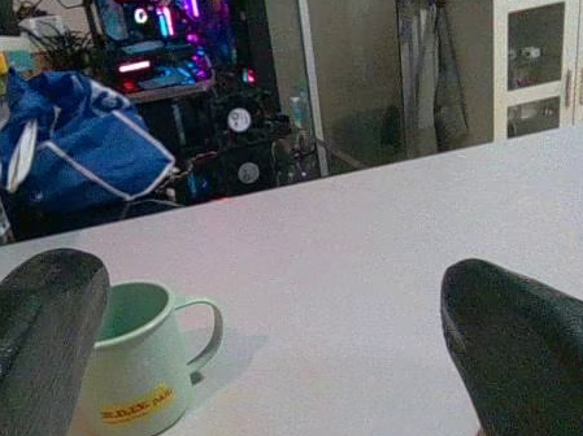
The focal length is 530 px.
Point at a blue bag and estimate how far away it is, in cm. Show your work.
Position in the image: (75, 147)
Endpoints: (84, 207), (87, 77)
Size in pixels = sqrt((87 - 84)^2 + (207 - 77)^2) = 130 px
True size: about 21.3 cm
Depth = focal length * true size / size in pixels = 530 * 21.3 / 130 = 86.8 cm
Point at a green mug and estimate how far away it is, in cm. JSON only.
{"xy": [136, 393], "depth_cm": 32.1}
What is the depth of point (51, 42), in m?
1.222
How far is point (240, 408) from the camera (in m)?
0.343
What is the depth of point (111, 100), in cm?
90.8
